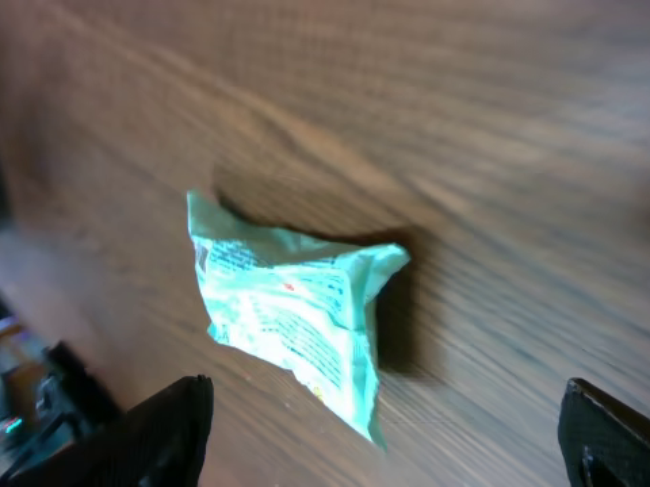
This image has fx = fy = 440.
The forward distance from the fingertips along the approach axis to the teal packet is 3.0 inches.
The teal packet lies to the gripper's left.
